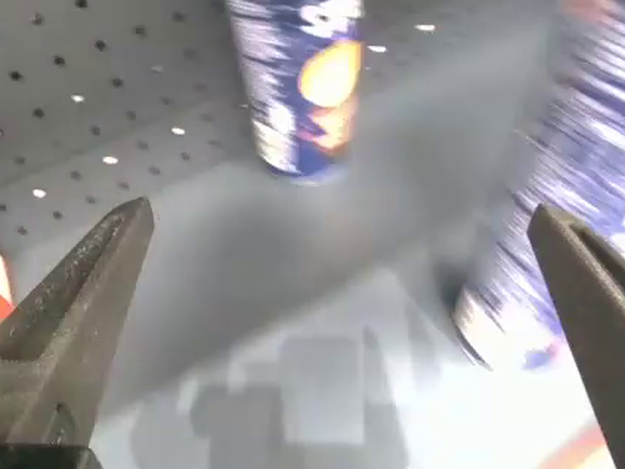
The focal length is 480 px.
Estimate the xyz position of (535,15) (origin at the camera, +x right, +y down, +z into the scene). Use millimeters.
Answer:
(223, -218, 489)

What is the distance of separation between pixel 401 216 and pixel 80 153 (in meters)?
0.22

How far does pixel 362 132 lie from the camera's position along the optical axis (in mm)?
390

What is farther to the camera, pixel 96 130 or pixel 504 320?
pixel 96 130

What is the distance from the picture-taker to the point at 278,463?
23.3 centimetres

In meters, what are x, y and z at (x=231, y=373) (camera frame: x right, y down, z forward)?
(-0.045, 0.076, 0.263)

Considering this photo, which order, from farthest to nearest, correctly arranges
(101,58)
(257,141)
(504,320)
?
(257,141) → (101,58) → (504,320)

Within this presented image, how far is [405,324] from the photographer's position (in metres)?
0.28

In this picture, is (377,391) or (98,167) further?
(98,167)

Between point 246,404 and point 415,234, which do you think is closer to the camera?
point 246,404

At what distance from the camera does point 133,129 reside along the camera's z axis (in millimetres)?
322

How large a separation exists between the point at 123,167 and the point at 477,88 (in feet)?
0.99

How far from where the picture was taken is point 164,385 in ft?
0.85

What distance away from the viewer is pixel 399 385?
0.26 metres

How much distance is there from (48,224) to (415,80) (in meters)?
0.32

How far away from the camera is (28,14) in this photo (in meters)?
0.25

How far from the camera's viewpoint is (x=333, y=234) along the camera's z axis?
1.078ft

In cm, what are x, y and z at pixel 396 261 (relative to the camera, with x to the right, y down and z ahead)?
(5.5, 1.7, 31.5)

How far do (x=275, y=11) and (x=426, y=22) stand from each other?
218 millimetres

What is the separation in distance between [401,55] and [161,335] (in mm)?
313

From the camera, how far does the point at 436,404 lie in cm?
25.5

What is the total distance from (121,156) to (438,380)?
0.819 feet

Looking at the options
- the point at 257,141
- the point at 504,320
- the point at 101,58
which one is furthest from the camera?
the point at 257,141
